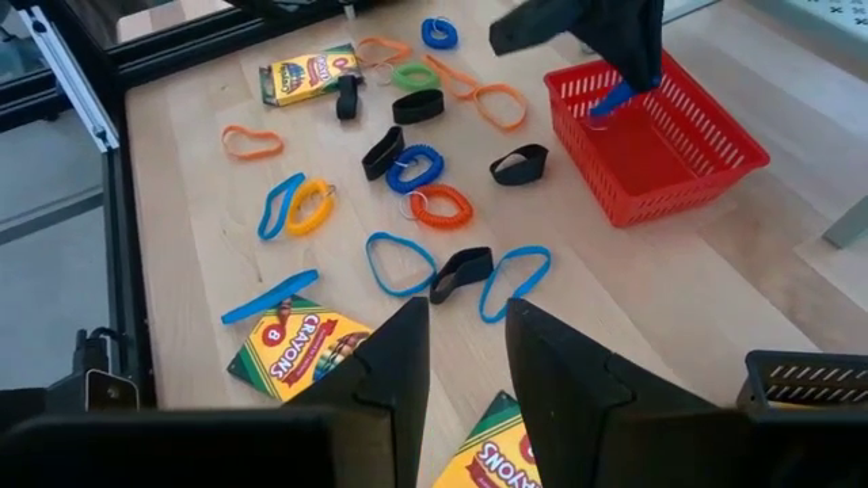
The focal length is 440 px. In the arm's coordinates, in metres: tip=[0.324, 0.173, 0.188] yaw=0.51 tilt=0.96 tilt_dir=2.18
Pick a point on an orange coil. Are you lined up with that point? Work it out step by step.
Orange coil: at (431, 190)
Where the gripper would land if lowered vertically: (491, 446)
Error right in the picture: about -0.038 m
Error up in the picture: about 0.213 m
Picture right, in the arm's axes = (cos(yaw), sin(yaw)) = (cos(0.51), sin(0.51)) = (0.873, 0.488)
Picture up, in the arm's axes = (-sin(yaw), cos(yaw)) = (-0.488, 0.873)
Move = error right * picture right + error up * picture up = -0.038 * (0.873, 0.488) + 0.213 * (-0.488, 0.873) = (-0.137, 0.167) m
New position = tip + move = (0.324, 0.173) + (-0.137, 0.167) = (0.187, 0.340) m
Length of the move = sqrt((-0.137)^2 + 0.167^2) = 0.216 m
Lined up (within 0.02 m)? 0.216 >= 0.02, so no
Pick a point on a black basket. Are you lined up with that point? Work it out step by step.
Black basket: at (796, 380)
Where the gripper would land if lowered vertically: (491, 446)
Error right in the picture: about 0.175 m
Error up in the picture: about 0.028 m
Picture right, in the arm's axes = (cos(yaw), sin(yaw)) = (cos(0.51), sin(0.51)) = (0.873, 0.488)
Picture up, in the arm's axes = (-sin(yaw), cos(yaw)) = (-0.488, 0.873)
Move = error right * picture right + error up * picture up = 0.175 * (0.873, 0.488) + 0.028 * (-0.488, 0.873) = (0.139, 0.110) m
New position = tip + move = (0.324, 0.173) + (0.139, 0.110) = (0.463, 0.283) m
Length of the move = sqrt(0.139^2 + 0.110^2) = 0.177 m
Lined up (within 0.02 m)? 0.177 >= 0.02, so no
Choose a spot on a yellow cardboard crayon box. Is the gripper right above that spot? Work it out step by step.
Yellow cardboard crayon box: at (303, 339)
Where the gripper would land if lowered vertically: (491, 446)
Error right in the picture: about -0.130 m
Error up in the picture: about 0.074 m
Picture right, in the arm's axes = (cos(yaw), sin(yaw)) = (cos(0.51), sin(0.51)) = (0.873, 0.488)
Picture up, in the arm's axes = (-sin(yaw), cos(yaw)) = (-0.488, 0.873)
Move = error right * picture right + error up * picture up = -0.130 * (0.873, 0.488) + 0.074 * (-0.488, 0.873) = (-0.150, 0.001) m
New position = tip + move = (0.324, 0.173) + (-0.150, 0.001) = (0.174, 0.174) m
Length of the move = sqrt((-0.150)^2 + 0.001^2) = 0.150 m
Lined up (within 0.02 m)? 0.150 >= 0.02, so no
